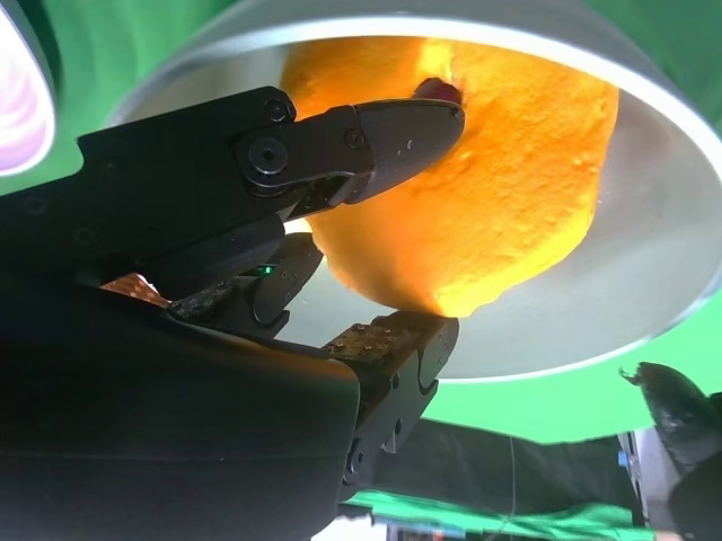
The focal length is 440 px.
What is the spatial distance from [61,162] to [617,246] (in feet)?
0.988

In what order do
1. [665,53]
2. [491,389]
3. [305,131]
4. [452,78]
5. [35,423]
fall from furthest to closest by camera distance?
[491,389] → [665,53] → [452,78] → [305,131] → [35,423]

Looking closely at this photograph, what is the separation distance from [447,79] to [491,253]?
0.174 ft

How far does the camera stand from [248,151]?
0.076 meters

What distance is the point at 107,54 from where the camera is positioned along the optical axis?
0.646 feet

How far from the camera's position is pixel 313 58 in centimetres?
11.1

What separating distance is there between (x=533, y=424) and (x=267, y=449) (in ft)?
2.148

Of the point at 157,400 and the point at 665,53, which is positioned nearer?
the point at 157,400

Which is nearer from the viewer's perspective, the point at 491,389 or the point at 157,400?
the point at 157,400

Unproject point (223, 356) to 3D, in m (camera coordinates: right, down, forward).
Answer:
(-0.021, 0.013, 0.064)

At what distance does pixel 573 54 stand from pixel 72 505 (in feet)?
0.318

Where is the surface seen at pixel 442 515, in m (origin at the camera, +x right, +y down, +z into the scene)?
(0.195, 0.636, 1.119)

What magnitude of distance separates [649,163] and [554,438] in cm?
65.3

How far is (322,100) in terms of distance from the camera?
12.2 cm

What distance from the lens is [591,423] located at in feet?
1.936

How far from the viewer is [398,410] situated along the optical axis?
4.32 inches

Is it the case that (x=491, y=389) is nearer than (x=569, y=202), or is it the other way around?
(x=569, y=202)

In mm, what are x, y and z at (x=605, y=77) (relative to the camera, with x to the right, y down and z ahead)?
(43, -34, 78)

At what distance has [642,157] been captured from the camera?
0.144 m

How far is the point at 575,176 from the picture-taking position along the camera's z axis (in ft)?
0.413

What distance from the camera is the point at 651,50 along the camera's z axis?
16.9 cm

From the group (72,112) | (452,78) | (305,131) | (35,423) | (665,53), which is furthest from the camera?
(72,112)

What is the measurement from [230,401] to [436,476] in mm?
983
